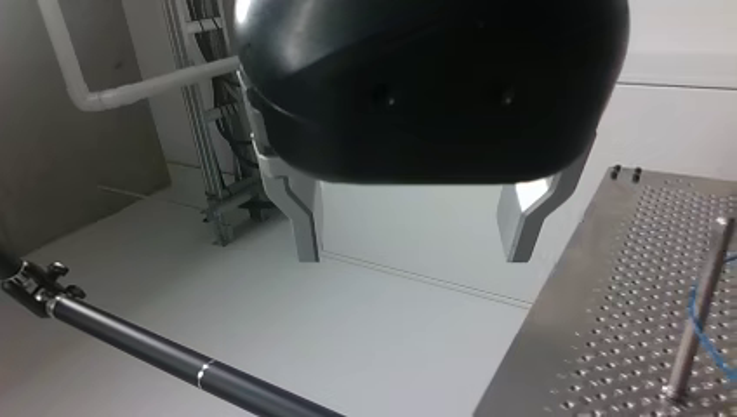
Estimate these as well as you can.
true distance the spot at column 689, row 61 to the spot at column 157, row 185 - 8 feet.
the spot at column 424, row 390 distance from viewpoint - 4 feet.
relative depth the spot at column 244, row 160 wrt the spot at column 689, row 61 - 3 feet.
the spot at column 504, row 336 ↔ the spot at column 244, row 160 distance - 4 feet.
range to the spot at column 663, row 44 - 4 feet.
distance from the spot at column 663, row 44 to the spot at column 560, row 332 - 3 feet.
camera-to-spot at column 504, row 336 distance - 5 feet.
